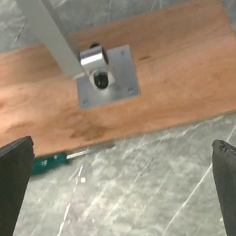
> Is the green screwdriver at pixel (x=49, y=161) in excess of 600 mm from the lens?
No
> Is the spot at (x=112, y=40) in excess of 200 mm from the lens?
Yes
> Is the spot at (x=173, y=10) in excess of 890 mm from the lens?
No
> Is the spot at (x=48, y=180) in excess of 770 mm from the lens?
No
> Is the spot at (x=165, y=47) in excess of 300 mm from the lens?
Yes
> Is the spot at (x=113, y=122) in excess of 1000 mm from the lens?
No
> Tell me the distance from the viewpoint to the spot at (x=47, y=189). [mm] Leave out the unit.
470
